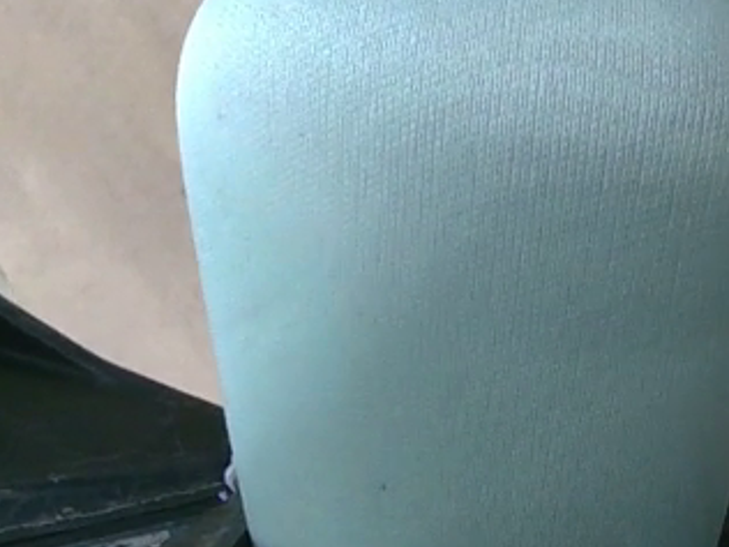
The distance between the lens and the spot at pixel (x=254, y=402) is 11 centimetres.
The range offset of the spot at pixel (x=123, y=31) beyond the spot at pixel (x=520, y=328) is 16 centimetres.
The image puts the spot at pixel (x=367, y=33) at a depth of 8 centimetres.
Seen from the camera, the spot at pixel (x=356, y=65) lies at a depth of 8 centimetres.
